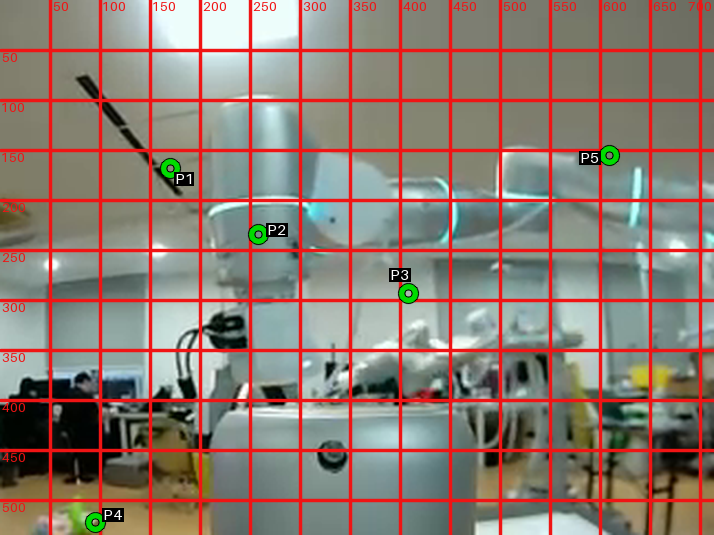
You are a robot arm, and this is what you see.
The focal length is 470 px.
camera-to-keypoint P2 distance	1.4 ft
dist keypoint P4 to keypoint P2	8.9 ft
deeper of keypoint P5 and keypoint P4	keypoint P5
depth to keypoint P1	10.7 ft
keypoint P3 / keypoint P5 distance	9.3 ft
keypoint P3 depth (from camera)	17.5 ft
